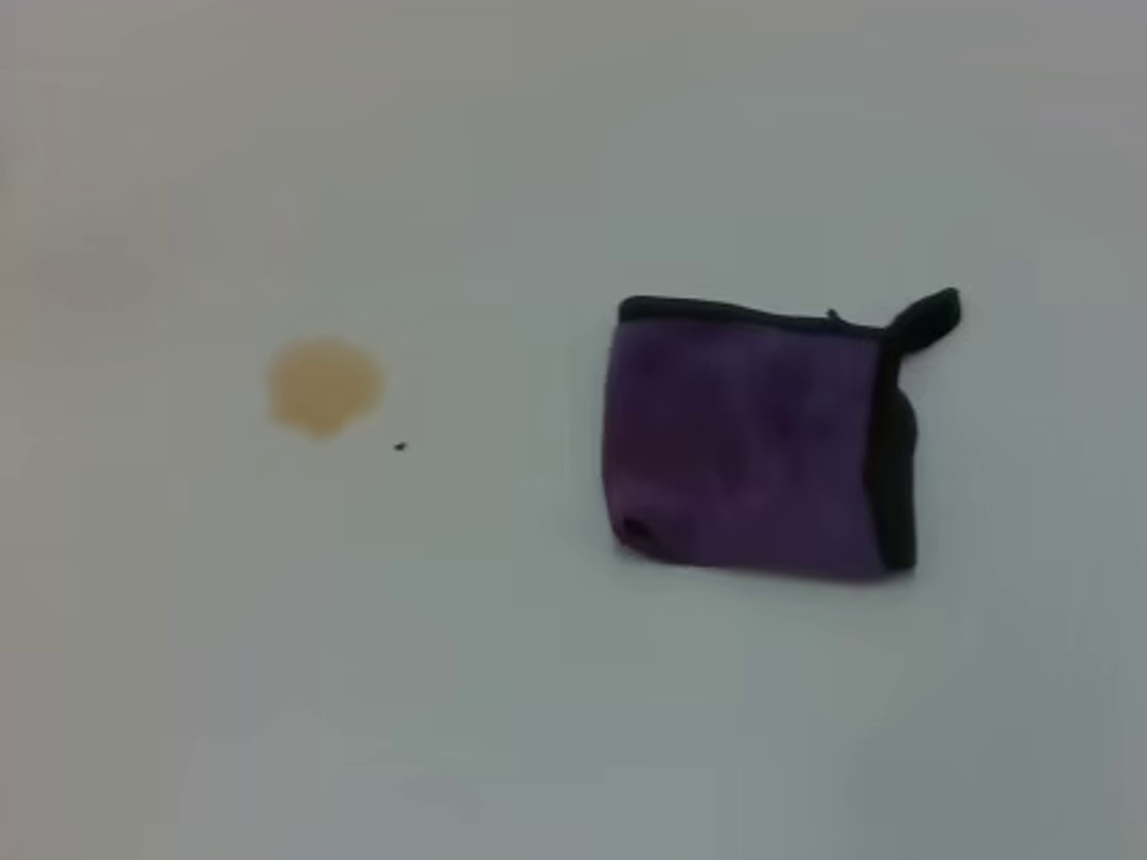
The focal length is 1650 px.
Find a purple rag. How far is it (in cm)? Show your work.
Pixel: (760, 443)
Opposite edges: (603, 435), (915, 435)
Size in pixels = 915 − 603 = 312 px
Physical size ≈ 11.0 cm
Distance from the camera = focal length × physical size ÷ size in pixels = 1650 × 11.0 ÷ 312 = 58.2 cm
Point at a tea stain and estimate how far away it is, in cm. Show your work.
Pixel: (326, 386)
Opposite edges: (267, 387), (383, 387)
Size in pixels = 383 − 267 = 116 px
Physical size ≈ 4.3 cm
Distance from the camera = focal length × physical size ÷ size in pixels = 1650 × 4.3 ÷ 116 = 61.2 cm
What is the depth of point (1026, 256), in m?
0.643
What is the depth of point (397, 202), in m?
0.664
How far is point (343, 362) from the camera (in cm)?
62.2
